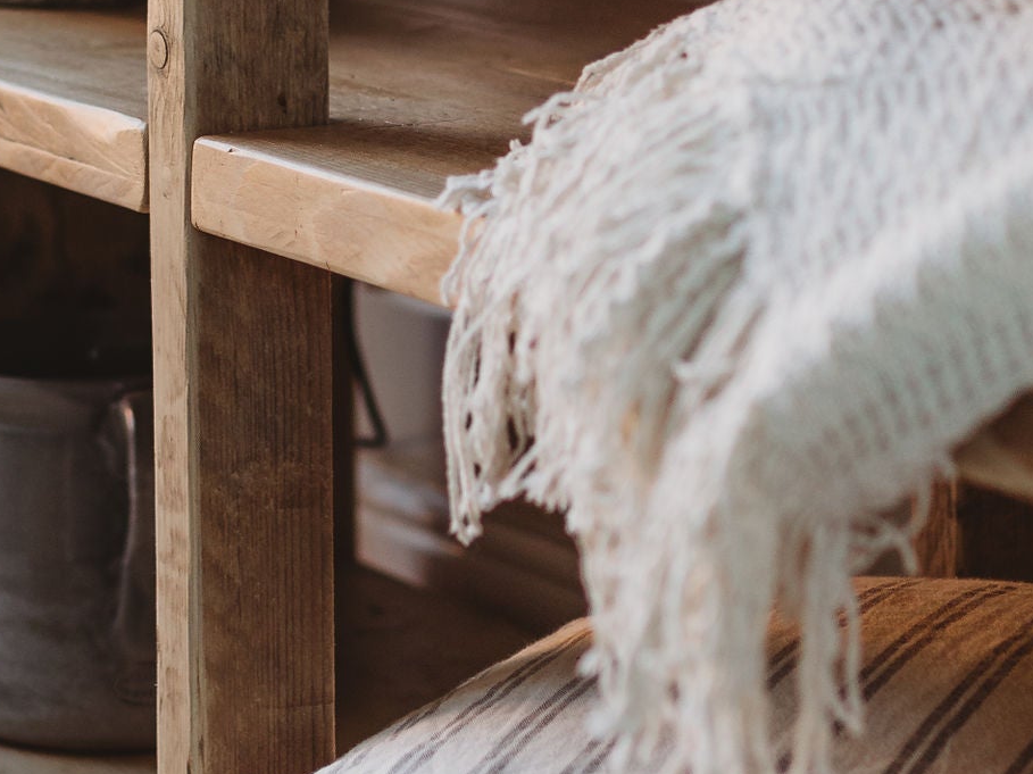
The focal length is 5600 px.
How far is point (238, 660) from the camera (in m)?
2.154
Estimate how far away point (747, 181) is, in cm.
171.6
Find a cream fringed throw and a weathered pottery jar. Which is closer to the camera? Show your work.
Cream fringed throw: pixel (846, 274), depth ≈ 167.8 cm
Weathered pottery jar: pixel (43, 535), depth ≈ 248.9 cm
Compare the depths: 167.8 < 248.9
Answer: cream fringed throw
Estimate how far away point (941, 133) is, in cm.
170.6
